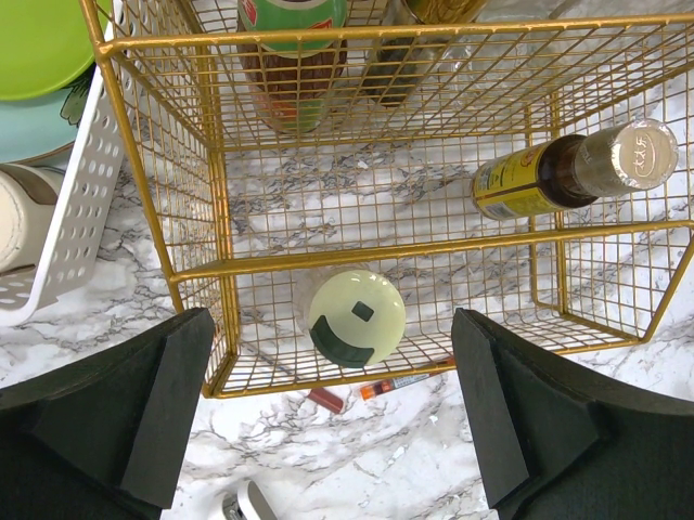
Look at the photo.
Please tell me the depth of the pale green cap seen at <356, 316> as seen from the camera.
The camera is 7.9 inches from the pale green cap seen at <356, 316>.
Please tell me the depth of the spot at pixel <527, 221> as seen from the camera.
The camera is 14.1 inches from the spot at pixel <527, 221>.
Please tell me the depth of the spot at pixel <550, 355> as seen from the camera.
The camera is 3.8 inches from the spot at pixel <550, 355>.
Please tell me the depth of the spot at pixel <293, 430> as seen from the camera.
The camera is 13.9 inches from the spot at pixel <293, 430>.
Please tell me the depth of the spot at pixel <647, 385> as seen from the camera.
The camera is 15.2 inches from the spot at pixel <647, 385>.
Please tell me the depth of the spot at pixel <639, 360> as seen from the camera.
The camera is 15.1 inches from the spot at pixel <639, 360>.
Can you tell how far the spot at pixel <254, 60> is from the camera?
Somewhere near 7.3 inches.
